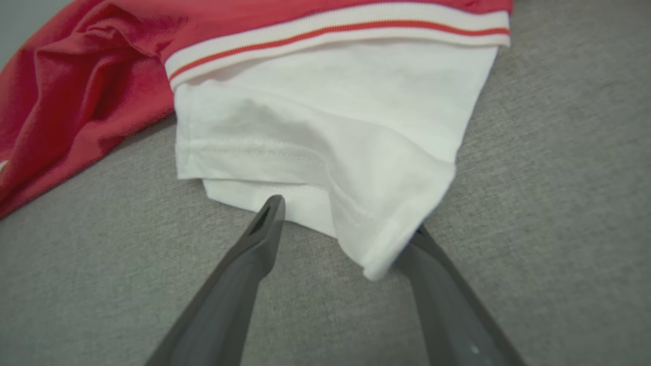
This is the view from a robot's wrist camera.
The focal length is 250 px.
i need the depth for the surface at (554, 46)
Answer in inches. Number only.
4.2
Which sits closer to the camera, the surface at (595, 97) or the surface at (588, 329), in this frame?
surface at (588, 329)
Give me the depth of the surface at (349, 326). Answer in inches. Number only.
3.4
